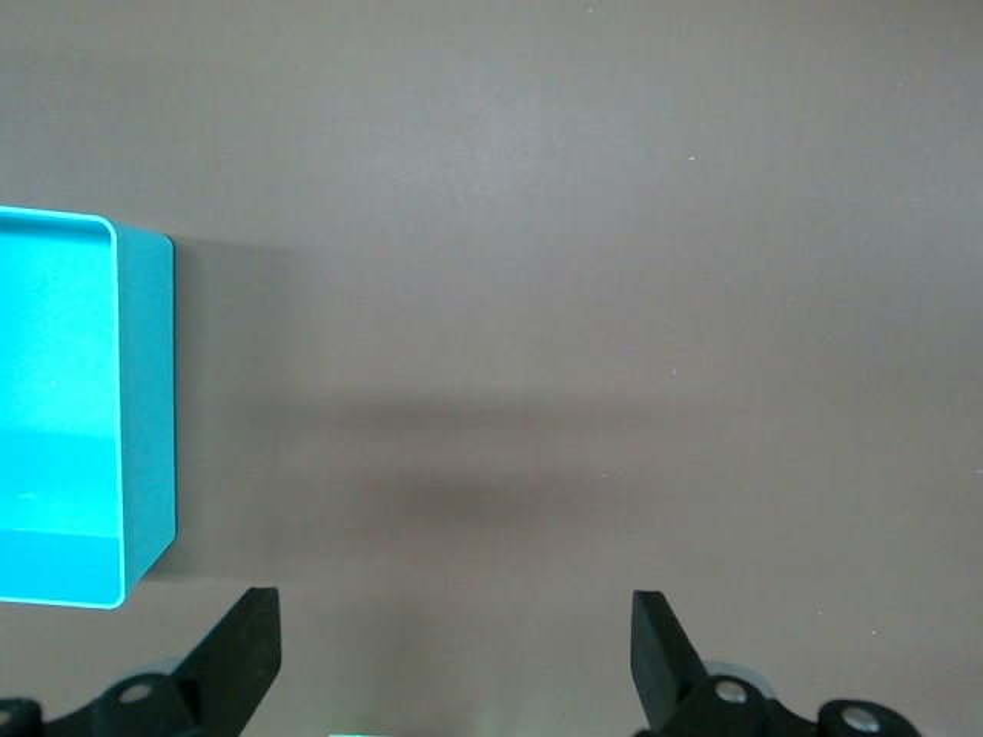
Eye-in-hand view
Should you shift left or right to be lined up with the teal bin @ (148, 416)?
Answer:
left
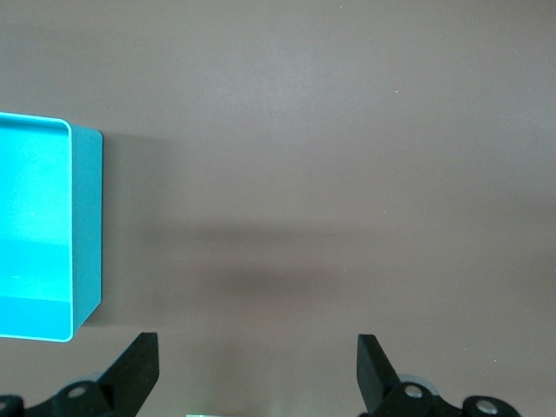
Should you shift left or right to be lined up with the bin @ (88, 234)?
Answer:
left
